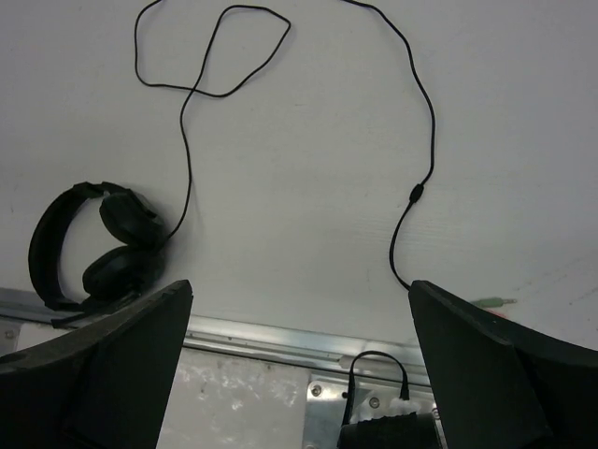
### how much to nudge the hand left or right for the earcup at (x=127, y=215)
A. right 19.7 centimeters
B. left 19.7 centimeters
B

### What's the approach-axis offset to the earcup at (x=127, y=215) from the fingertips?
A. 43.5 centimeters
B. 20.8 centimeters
B

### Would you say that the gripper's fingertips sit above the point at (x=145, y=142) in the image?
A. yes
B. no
B

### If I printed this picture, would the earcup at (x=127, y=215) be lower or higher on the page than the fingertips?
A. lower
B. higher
B

